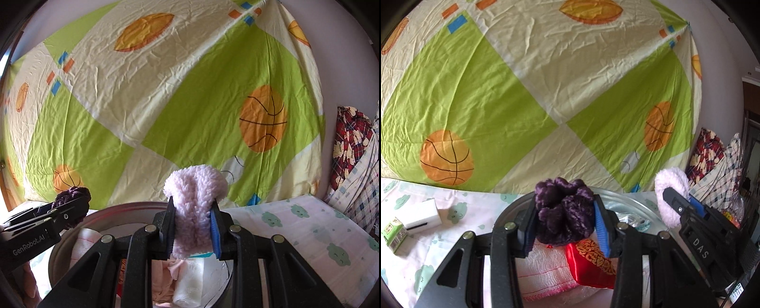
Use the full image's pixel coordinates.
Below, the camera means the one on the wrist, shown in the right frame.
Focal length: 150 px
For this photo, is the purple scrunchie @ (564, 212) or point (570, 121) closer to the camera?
The purple scrunchie @ (564, 212).

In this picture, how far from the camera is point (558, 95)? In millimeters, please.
Approx. 250 millimeters.

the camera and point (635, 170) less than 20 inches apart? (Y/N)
Y.

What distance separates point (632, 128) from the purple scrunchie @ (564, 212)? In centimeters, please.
Approx. 32.6 centimeters.

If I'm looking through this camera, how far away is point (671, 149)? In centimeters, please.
Approx. 40.6 centimeters.

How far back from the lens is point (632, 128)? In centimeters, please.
Approx. 34.4 centimeters.

